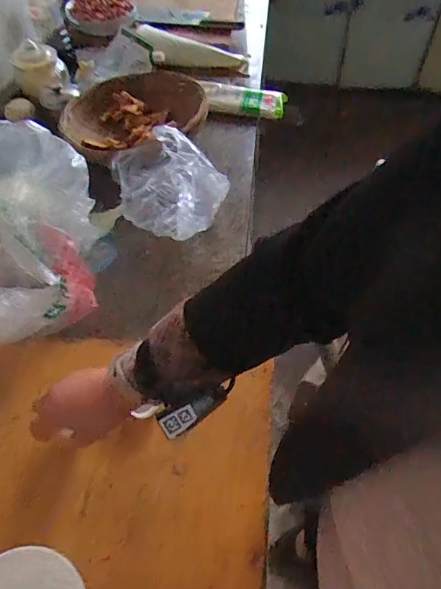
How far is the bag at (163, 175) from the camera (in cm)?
73.2
